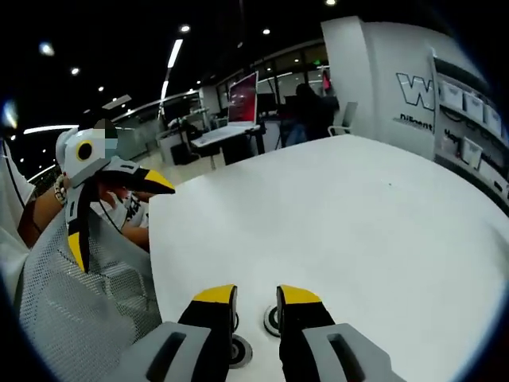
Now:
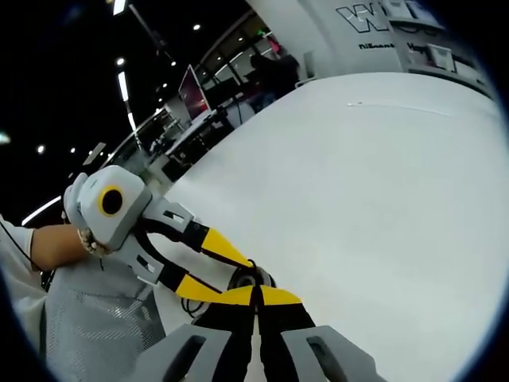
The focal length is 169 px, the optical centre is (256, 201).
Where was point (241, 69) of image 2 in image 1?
[283, 88]
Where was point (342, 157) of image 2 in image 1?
[364, 232]
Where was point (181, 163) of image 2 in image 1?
[190, 151]
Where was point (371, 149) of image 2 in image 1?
[387, 233]
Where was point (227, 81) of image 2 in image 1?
[268, 95]
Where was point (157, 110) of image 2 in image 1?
[191, 90]
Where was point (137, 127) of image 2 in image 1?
[166, 98]
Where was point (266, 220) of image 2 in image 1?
[295, 263]
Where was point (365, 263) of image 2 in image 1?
[362, 317]
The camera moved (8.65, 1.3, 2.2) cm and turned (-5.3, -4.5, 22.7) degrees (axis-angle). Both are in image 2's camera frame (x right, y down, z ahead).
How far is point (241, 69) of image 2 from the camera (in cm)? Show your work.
In image 1: (283, 88)
Lens distortion: too large to triangulate
Estimated depth ≈ 268.3 cm
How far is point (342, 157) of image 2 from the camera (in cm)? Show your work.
In image 1: (364, 232)
Lens distortion: too large to triangulate
Estimated depth ≈ 21.0 cm
